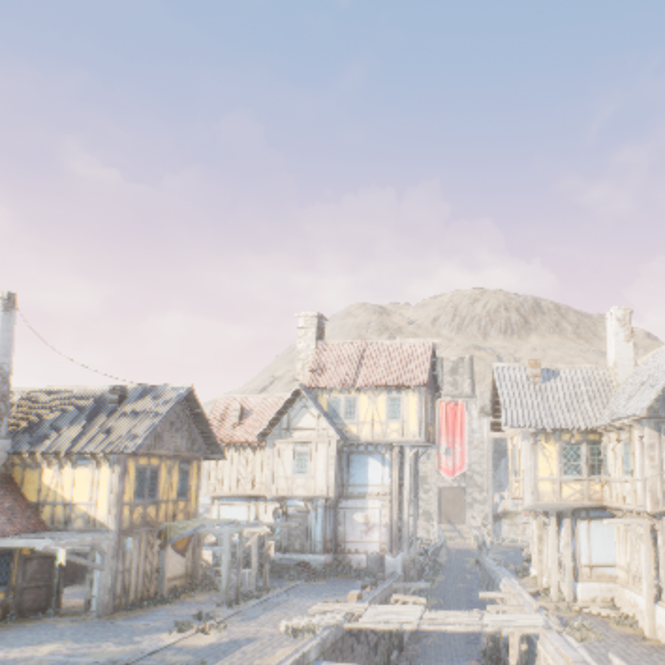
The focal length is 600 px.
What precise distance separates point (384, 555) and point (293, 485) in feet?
20.1

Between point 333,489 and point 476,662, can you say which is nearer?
point 476,662

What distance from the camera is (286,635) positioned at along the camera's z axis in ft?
62.4

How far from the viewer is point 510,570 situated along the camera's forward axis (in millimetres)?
31340

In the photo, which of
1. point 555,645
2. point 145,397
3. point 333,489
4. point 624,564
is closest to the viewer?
point 555,645

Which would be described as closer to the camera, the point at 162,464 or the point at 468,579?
the point at 162,464

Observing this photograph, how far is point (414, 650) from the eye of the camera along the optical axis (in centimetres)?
2753

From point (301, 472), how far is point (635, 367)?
17948mm

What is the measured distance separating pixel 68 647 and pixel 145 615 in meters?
4.23

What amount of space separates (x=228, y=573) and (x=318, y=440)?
956cm

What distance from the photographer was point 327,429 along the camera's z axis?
32.7m

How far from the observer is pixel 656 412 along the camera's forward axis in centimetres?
1824

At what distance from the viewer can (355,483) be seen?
32440 millimetres

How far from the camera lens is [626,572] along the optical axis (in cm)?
2060

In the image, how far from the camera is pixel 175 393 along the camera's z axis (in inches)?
1050

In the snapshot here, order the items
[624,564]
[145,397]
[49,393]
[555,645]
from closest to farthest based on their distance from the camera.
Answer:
[555,645] < [624,564] < [145,397] < [49,393]

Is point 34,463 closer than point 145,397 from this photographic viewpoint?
Yes

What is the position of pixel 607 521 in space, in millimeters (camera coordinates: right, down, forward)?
(9068, 6289, 18231)

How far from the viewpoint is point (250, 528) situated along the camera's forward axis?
969 inches

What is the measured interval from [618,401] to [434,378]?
1472 centimetres

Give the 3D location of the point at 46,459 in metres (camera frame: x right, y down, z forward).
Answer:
(-10.69, 5.04, 24.64)

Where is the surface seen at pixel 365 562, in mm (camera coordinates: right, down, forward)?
(1849, 12339, 31066)

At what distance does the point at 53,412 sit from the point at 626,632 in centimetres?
2392
